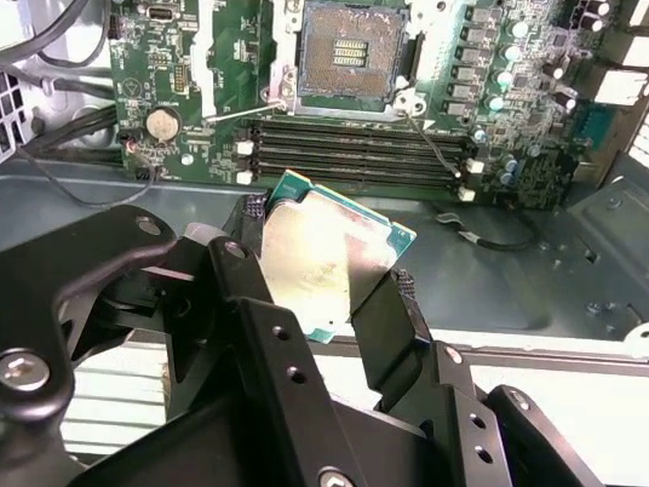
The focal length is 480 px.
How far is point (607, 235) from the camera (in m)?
0.255
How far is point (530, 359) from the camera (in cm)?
21.6
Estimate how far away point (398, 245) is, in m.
0.149
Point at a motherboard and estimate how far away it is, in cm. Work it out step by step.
Pixel: (460, 95)
Edge pixels: (116, 98), (648, 98)
Size in the image = 648 - 116 = 532 px
True size ≈ 31.1 cm
Distance = focal length × true size / size in the image = 480 × 31.1 / 532 = 28.1 cm
